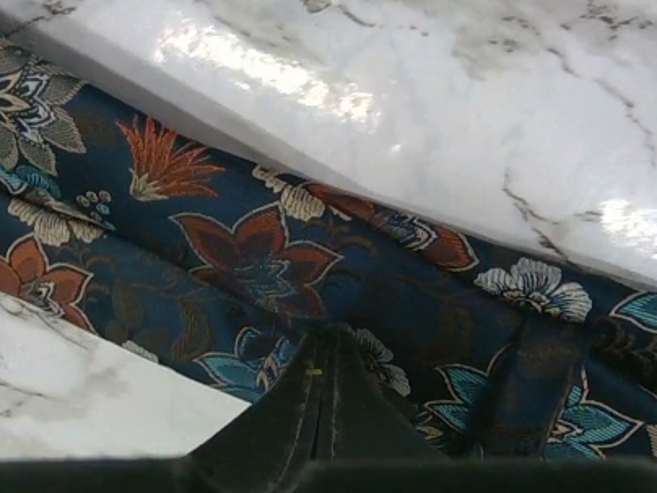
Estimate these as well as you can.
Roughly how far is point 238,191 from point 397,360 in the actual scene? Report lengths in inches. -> about 2.0 in
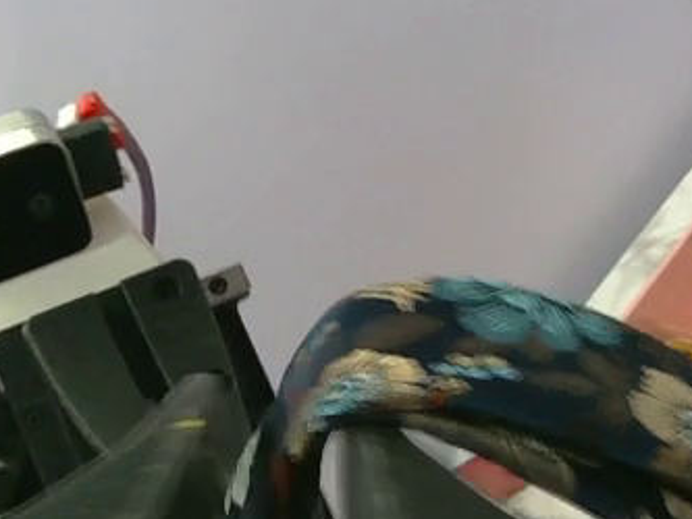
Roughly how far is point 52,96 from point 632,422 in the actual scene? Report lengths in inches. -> about 25.5 in
